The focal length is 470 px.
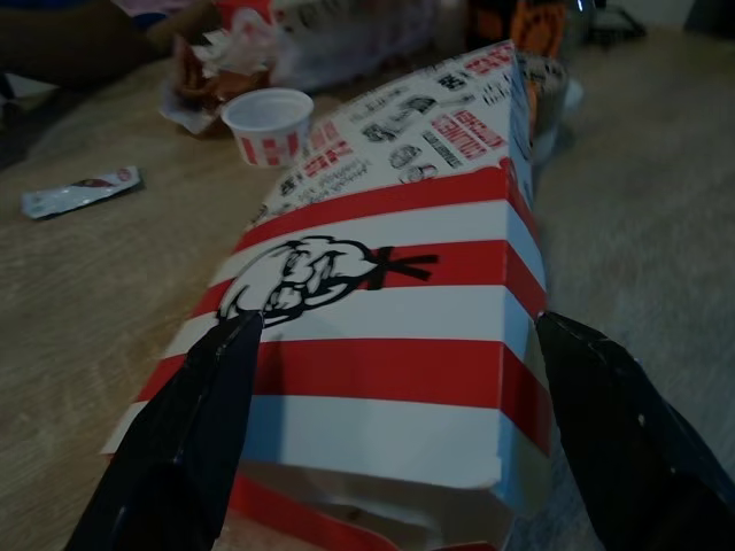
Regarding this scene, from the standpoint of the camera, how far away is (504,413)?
9.1 centimetres

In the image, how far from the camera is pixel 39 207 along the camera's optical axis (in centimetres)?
33.5

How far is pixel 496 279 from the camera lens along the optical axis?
0.113m

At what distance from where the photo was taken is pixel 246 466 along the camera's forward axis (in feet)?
0.350

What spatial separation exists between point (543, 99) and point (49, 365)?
342 millimetres

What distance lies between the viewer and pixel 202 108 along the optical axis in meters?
0.425

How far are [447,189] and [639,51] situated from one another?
508mm

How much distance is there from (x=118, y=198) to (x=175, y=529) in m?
0.339

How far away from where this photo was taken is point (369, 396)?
0.102m

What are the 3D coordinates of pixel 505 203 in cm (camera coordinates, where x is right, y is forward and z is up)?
(3.8, 13.2, 2.0)

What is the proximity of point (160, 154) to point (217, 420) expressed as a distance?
37.3 centimetres

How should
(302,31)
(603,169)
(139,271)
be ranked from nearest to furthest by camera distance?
(139,271) < (603,169) < (302,31)

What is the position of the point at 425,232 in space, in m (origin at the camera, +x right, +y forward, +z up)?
(0.015, 0.135, 0.013)

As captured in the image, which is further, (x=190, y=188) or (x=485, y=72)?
(x=190, y=188)

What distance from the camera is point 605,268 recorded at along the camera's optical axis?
0.897 feet

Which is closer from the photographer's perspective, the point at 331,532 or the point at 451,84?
the point at 331,532

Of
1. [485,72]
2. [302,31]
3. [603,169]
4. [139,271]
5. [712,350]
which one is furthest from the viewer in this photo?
[302,31]

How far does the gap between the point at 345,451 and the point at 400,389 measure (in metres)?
0.017

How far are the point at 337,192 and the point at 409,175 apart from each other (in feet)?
0.096

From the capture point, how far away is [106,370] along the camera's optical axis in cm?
23.6

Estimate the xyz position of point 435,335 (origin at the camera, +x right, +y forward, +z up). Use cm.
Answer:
(1.4, 10.7, -1.4)

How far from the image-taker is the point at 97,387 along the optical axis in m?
0.228

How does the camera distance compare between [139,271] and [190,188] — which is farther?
[190,188]
